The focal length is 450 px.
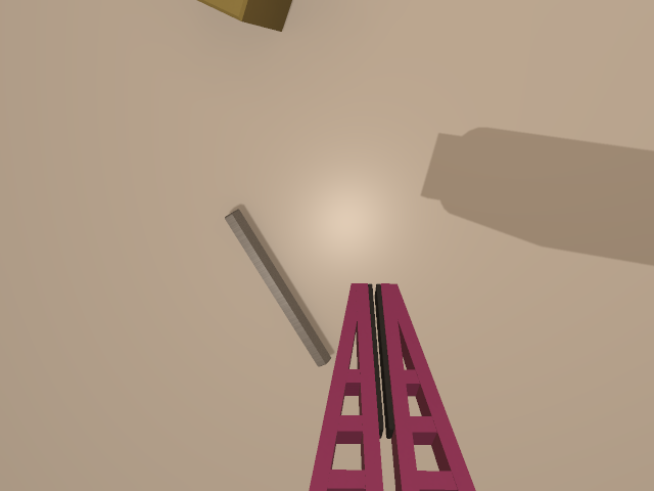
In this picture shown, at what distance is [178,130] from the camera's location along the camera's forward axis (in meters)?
0.196

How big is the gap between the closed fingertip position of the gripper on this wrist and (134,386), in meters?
0.196

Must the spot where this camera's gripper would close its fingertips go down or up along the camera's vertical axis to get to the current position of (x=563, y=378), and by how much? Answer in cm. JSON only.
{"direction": "down", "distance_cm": 4.5}

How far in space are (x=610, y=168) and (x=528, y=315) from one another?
64 millimetres

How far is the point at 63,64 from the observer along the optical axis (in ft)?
0.652

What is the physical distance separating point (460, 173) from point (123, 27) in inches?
5.86

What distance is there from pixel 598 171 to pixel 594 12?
0.052 meters

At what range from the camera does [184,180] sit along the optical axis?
204mm

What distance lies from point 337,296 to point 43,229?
0.514ft

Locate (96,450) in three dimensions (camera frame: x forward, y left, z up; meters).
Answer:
(0.284, 0.144, -0.128)

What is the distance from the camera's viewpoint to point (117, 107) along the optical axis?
0.655ft

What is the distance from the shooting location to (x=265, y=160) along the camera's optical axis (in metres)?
0.191

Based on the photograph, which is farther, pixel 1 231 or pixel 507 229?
pixel 1 231

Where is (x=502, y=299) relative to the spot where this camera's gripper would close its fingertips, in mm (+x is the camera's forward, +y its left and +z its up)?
(69, -60, -11)

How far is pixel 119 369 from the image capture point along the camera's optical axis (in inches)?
10.04

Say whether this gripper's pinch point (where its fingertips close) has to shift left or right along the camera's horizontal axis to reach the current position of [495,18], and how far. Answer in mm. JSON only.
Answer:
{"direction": "right", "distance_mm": 45}

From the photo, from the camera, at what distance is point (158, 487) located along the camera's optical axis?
0.282 meters

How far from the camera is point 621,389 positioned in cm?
18.7

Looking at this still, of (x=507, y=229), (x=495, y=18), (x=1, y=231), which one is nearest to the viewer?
(x=495, y=18)

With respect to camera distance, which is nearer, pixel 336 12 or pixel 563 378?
pixel 336 12

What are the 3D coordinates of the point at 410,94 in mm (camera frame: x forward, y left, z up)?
(168, -31, 56)

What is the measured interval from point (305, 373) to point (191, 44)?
15.6 cm

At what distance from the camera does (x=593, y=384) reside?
0.189m

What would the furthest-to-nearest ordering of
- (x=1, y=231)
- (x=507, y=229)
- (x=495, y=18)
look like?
1. (x=1, y=231)
2. (x=507, y=229)
3. (x=495, y=18)

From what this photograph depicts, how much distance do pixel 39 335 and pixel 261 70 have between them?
20.2cm

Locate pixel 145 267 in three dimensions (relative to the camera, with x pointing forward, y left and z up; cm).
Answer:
(22.6, 9.0, -1.1)
